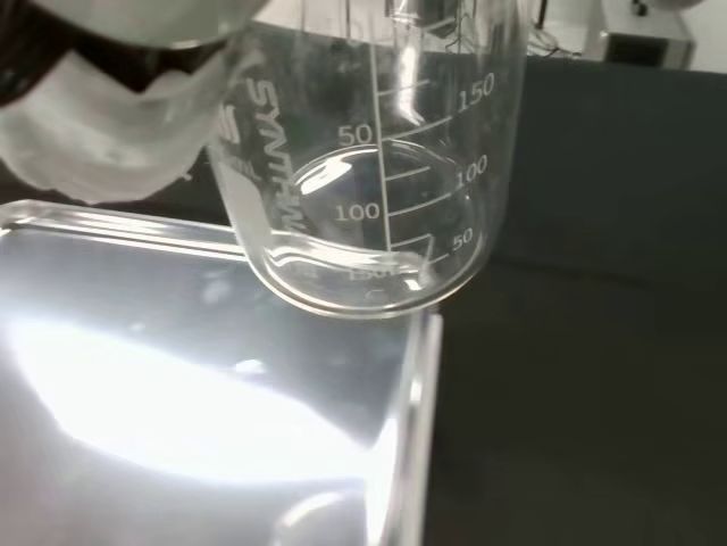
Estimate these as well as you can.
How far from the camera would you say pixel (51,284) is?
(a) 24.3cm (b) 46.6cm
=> a
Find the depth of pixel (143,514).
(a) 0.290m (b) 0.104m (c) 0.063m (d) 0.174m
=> d
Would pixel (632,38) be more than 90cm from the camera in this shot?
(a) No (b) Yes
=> b
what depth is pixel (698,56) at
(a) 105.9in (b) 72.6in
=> b
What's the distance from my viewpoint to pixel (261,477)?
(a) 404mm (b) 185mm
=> b
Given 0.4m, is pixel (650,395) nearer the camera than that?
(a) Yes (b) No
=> a
